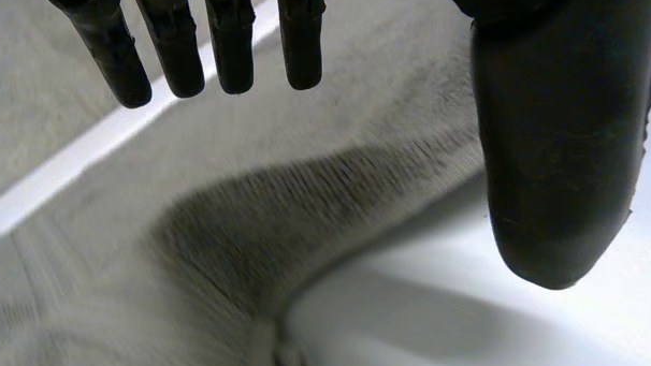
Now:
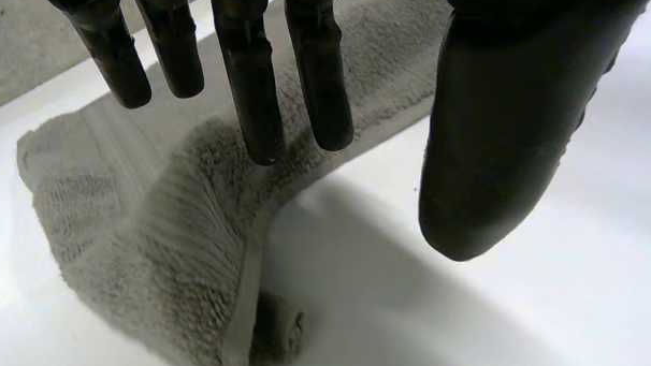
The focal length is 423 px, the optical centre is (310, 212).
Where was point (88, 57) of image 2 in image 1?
[18, 180]
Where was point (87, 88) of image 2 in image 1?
[23, 215]
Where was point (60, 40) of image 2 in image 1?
out of view
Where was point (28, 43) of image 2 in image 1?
out of view
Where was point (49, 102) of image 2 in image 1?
out of view
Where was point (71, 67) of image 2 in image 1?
out of view
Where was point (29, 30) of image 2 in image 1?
out of view
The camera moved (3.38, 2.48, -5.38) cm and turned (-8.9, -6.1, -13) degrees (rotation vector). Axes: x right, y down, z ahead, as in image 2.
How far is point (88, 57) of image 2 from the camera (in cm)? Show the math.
In image 1: (18, 180)
Lens distortion: small
With the camera's turn undone = (18, 180) rotated by (8.9, 6.1, 13) degrees = (92, 58)
Parallax in x = 92 - 88 = 4 px, too small to triangulate
Depth by eye ≈ 65.8 cm
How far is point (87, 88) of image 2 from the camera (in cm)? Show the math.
In image 1: (23, 215)
Lens distortion: small
With the camera's turn undone = (23, 215) rotated by (8.9, 6.1, 13) degrees = (92, 94)
Parallax in y = 94 - 88 = 6 px, too small to triangulate
Depth by eye ≈ 56.4 cm
